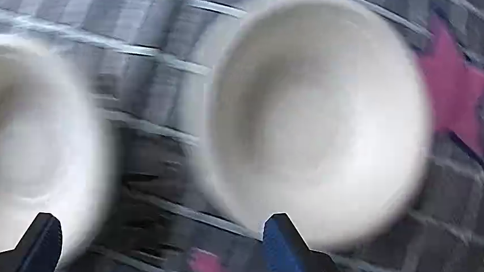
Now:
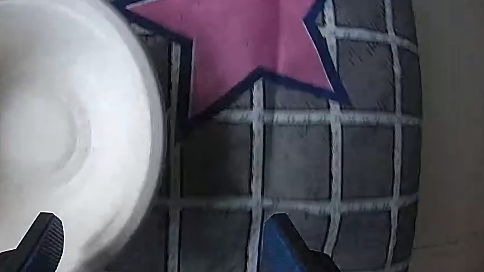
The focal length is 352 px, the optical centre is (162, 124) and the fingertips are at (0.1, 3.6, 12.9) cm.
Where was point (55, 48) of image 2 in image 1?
[339, 64]
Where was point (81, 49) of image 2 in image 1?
[366, 73]
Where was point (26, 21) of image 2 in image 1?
[331, 35]
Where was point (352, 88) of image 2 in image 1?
out of view
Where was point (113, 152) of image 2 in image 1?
[369, 162]
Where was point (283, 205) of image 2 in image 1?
[436, 223]
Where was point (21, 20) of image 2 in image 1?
[328, 33]
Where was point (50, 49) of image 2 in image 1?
[335, 63]
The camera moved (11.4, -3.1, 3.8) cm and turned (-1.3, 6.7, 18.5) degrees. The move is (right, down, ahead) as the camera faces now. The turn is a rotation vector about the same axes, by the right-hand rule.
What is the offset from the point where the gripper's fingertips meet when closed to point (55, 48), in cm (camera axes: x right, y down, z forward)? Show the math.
Same point in image 1: (339, 64)
Lens distortion: too large to triangulate
Depth by eye: about 14.0 cm
Right of the camera: about -4.4 cm
Down from the camera: about -3.2 cm
Offset = (right, down, depth) - fingertips = (-4.4, -3.2, 14.0) - (0.1, 3.6, 12.9) = (-4.5, -6.8, 1.1) cm
Would the fingertips close on that exact spot? no
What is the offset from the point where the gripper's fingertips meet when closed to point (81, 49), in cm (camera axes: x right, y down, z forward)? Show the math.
Same point in image 1: (366, 73)
Lens distortion: too large to triangulate
Depth by eye: about 13.6 cm
Right of the camera = (x - centre x) * depth / focal length = (81 - 162) * 13.6 / 352 = -3.1 cm
Down from the camera = (y - centre y) * depth / focal length = (49 - 124) * 13.6 / 352 = -2.9 cm
Offset = (right, down, depth) - fingertips = (-3.1, -2.9, 13.6) - (0.1, 3.6, 12.9) = (-3.2, -6.5, 0.7) cm
Would the fingertips close on that exact spot? no
